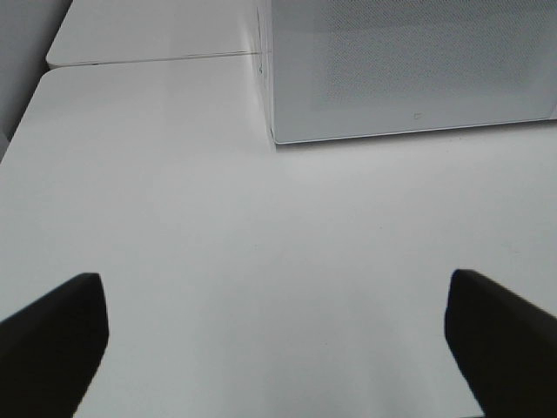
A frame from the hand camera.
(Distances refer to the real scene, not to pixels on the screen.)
From the point at (x=372, y=42) to the point at (x=379, y=165) it is 5.6 inches.
The range from the camera to the point at (x=379, y=165) is 19.9 inches.
In this photo, of the point at (x=444, y=256) and the point at (x=63, y=299), the one closer to the camera is the point at (x=63, y=299).
Between the point at (x=400, y=206) and the point at (x=203, y=128), the nearer to the camera turns out to be the point at (x=400, y=206).
The point at (x=372, y=42) lies at roughly 16.8 inches from the camera.
